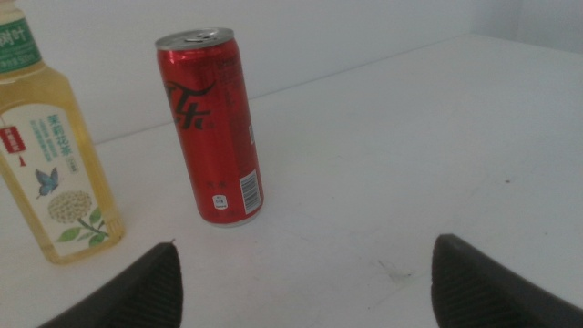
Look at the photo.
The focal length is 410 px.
From the camera, how far is point (26,116)?
Answer:
Approximately 25.5 cm
I need the actual distance from point (157,174) to point (478,27), not the on-screen one.
Answer:
Approximately 61.7 cm
Point (381,127) or point (478,27): which one is farther away from the camera?
Answer:
Point (478,27)
